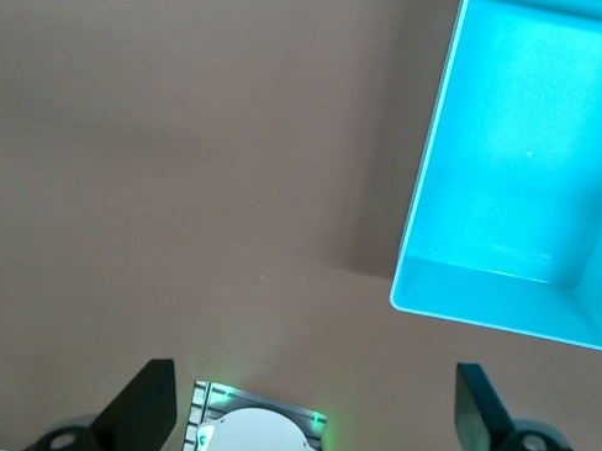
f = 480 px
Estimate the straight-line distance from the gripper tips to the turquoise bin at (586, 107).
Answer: 44.7 cm from the fingertips.
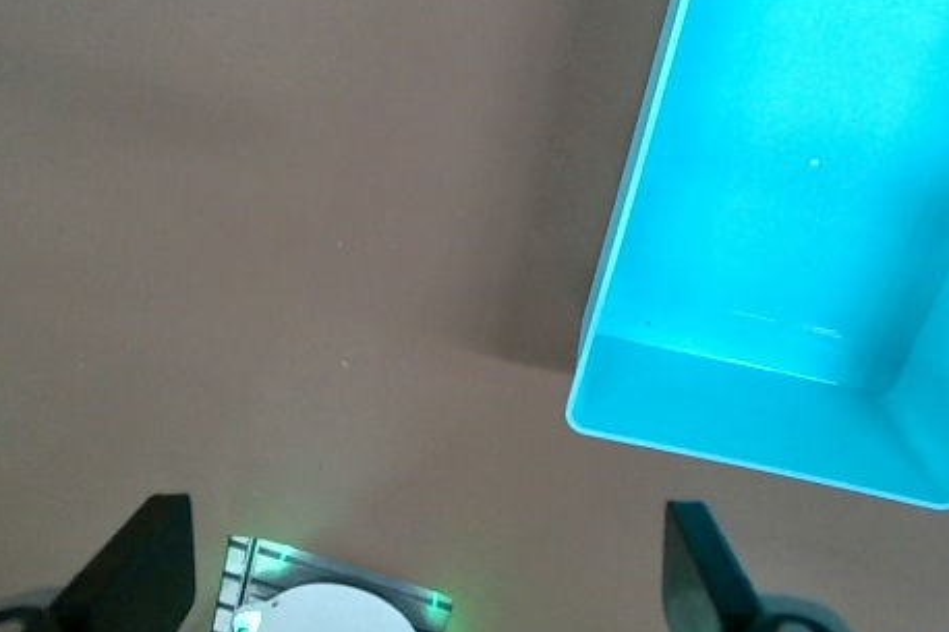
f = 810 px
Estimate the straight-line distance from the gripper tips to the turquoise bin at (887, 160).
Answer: 42.8 cm from the fingertips.
